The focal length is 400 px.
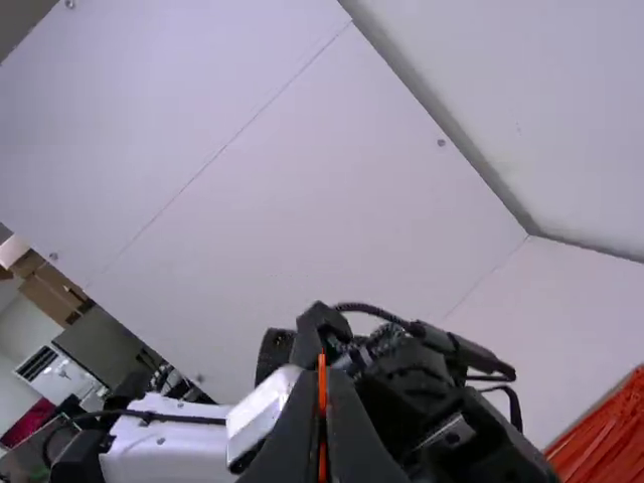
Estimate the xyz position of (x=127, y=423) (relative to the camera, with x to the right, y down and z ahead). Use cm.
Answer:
(-15.0, 13.5, 29.9)

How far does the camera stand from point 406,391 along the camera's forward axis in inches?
6.82

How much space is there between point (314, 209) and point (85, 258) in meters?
0.479

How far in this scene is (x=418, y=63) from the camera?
0.774 metres

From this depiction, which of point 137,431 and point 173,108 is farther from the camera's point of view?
point 173,108

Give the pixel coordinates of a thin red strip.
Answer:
(322,404)

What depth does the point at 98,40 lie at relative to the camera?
724 millimetres

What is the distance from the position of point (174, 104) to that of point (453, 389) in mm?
761

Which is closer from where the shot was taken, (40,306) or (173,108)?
(173,108)

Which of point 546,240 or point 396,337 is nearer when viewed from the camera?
point 396,337

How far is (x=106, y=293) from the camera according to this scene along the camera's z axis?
0.816 m

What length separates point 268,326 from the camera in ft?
2.846

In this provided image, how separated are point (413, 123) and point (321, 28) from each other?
0.855ft

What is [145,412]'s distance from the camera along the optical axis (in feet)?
1.004

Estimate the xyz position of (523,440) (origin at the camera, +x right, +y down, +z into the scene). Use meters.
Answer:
(0.085, 0.083, 0.167)

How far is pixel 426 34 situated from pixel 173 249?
0.629 meters

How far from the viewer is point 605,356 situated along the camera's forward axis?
0.556 meters

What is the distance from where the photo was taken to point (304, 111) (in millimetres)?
793
